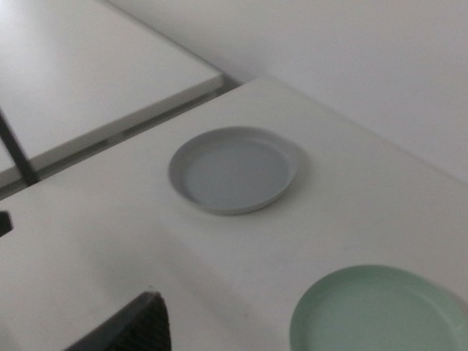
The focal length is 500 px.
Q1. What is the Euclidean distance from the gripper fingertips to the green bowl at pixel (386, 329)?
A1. 0.436 m

